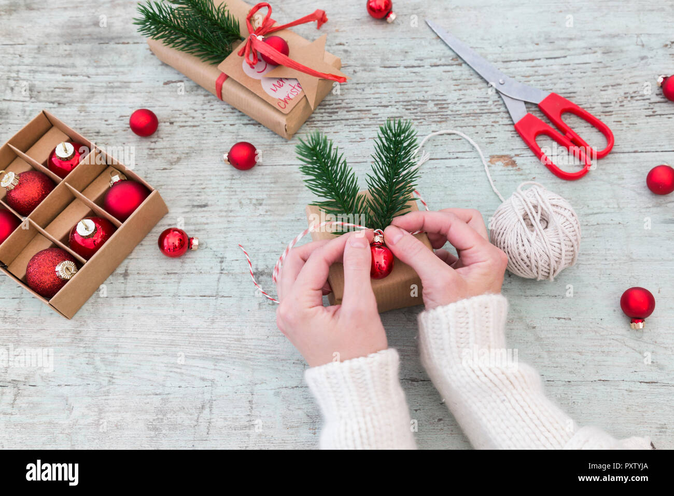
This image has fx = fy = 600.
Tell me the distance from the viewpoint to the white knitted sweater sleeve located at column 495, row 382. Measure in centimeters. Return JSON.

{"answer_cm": 48.9}

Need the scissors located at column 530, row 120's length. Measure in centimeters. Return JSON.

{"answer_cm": 22.7}

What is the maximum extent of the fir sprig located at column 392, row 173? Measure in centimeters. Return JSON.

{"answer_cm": 9.1}

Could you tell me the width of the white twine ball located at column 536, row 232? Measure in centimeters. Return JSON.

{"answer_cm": 8.6}

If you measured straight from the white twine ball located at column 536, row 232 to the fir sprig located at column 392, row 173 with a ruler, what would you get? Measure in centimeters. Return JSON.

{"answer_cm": 14.8}

